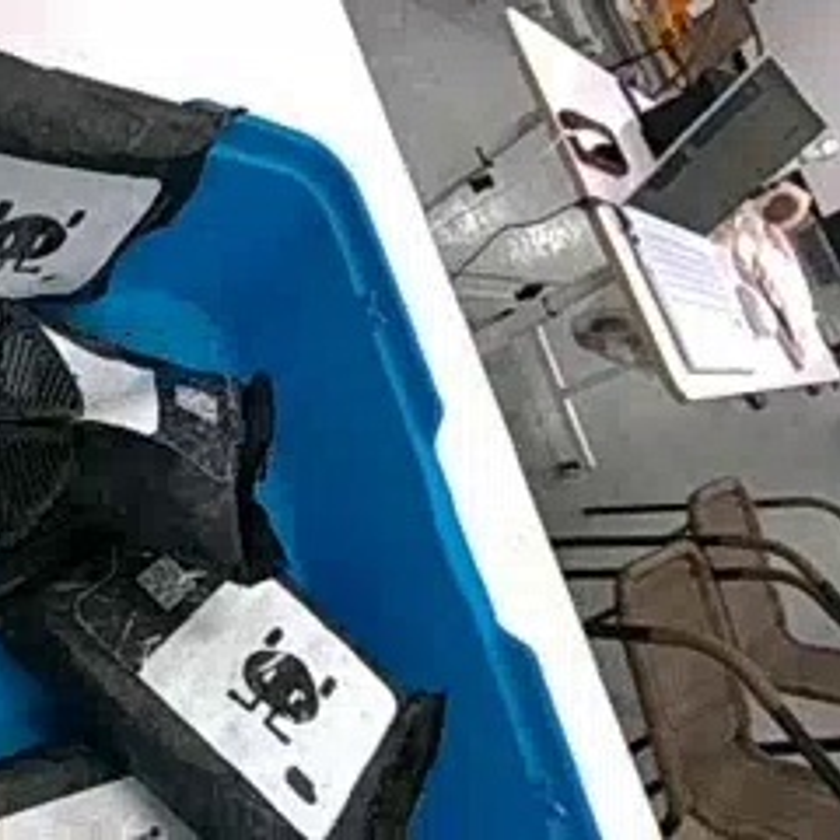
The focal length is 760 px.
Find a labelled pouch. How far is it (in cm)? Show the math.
Location: (260, 726)
Edges: (141, 778), (285, 585)
Apparent size = sqrt((285 - 141)^2 + (778 - 585)^2) = 241 px
Real size ≈ 7.2 cm
Distance from the camera = focal length * real size / apparent size = 760 * 7.2 / 241 = 22.7 cm
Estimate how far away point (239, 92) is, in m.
0.406
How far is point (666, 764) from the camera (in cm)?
115.9
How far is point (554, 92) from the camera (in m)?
1.037
